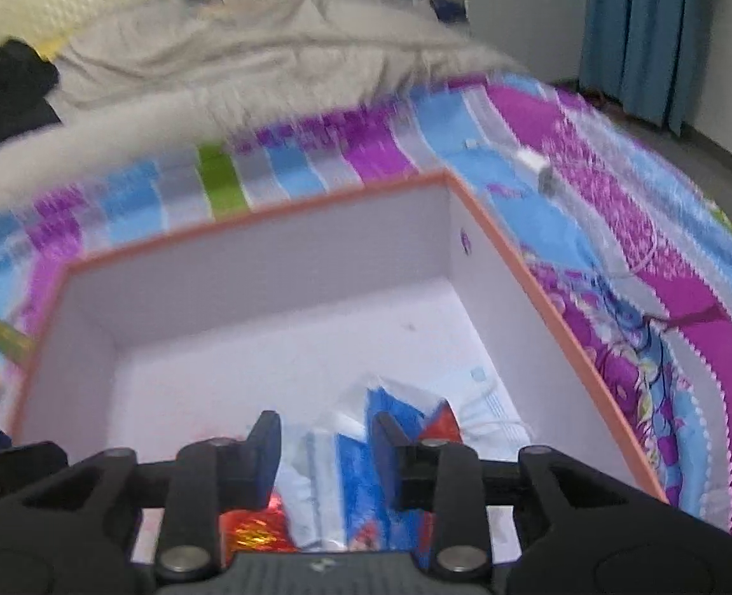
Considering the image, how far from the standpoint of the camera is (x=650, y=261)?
42.1 centimetres

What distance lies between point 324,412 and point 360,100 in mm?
508

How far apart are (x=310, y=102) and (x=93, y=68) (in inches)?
22.85

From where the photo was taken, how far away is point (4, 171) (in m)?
0.580

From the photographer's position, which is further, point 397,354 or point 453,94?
point 453,94

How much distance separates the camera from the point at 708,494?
233mm

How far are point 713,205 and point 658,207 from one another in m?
0.132

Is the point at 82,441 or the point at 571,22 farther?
the point at 571,22

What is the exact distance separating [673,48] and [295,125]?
183.6 centimetres

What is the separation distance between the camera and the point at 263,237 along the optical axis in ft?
1.229

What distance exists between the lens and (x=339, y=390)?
0.369m

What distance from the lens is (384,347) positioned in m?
0.396

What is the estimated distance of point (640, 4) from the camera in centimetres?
149.2

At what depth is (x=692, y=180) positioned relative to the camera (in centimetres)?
153.4

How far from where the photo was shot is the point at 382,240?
1.314ft

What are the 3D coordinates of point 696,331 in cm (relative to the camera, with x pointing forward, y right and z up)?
(33.4, 28.5, -2.6)

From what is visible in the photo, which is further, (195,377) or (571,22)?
(571,22)

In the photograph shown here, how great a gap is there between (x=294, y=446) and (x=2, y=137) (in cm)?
93.3

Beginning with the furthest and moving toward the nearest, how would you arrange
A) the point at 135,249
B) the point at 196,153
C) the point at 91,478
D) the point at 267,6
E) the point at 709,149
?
the point at 709,149
the point at 267,6
the point at 196,153
the point at 135,249
the point at 91,478

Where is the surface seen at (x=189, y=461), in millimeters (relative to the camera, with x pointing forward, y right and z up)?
(89, -36, -34)

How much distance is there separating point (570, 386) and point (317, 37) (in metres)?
0.833

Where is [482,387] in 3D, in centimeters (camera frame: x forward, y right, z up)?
(35.4, 9.1, -6.8)

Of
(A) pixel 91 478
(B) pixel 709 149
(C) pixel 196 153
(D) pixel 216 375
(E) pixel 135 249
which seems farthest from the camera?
(B) pixel 709 149
